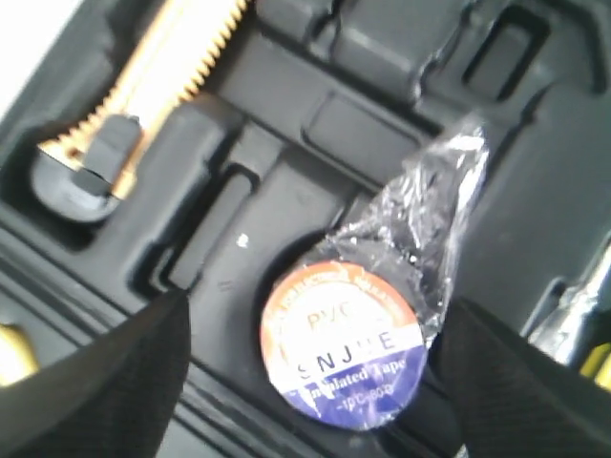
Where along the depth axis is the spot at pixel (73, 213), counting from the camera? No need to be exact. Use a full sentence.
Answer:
From where the picture was taken, the spot at pixel (73, 213) is about 161 mm away.
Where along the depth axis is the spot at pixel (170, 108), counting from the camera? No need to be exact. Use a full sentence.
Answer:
From where the picture was taken, the spot at pixel (170, 108) is about 161 mm away.
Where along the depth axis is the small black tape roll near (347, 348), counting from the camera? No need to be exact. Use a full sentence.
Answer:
From where the picture was taken, the small black tape roll near (347, 348) is about 128 mm away.
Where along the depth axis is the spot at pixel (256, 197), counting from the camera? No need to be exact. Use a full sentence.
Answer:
From where the picture was taken, the spot at pixel (256, 197) is about 150 mm away.
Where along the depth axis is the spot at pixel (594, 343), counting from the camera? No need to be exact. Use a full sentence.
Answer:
From where the picture was taken, the spot at pixel (594, 343) is about 149 mm away.
